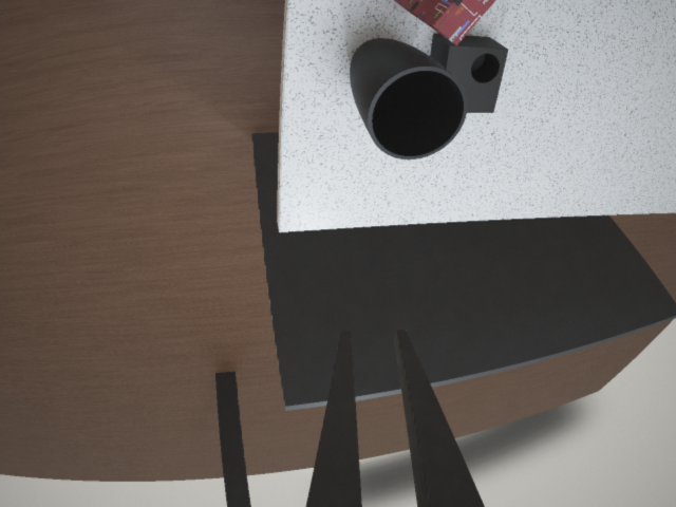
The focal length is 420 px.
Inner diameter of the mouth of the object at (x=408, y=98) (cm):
8.8 centimeters
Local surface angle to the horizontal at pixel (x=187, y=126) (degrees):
0 deg
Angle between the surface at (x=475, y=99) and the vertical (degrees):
90 deg
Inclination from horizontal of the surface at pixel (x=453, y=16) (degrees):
0 deg
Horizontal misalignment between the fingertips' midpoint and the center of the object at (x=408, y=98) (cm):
10.8 centimeters
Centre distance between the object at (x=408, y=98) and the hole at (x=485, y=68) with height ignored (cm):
11.5 centimeters
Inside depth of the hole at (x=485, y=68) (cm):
3.6 centimeters
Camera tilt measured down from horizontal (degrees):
42 deg
